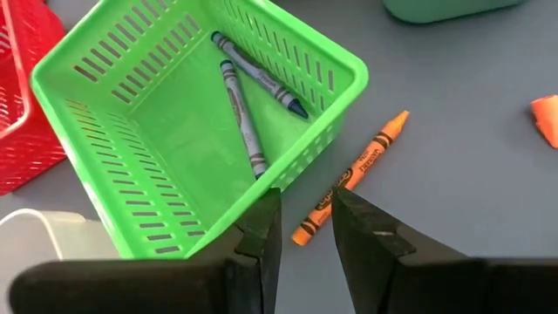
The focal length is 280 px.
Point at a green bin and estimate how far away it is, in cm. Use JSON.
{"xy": [104, 139], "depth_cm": 16.1}
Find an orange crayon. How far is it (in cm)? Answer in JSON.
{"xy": [350, 177], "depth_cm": 15.1}
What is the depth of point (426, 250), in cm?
6.0
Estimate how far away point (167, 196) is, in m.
0.16
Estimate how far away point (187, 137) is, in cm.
18.7
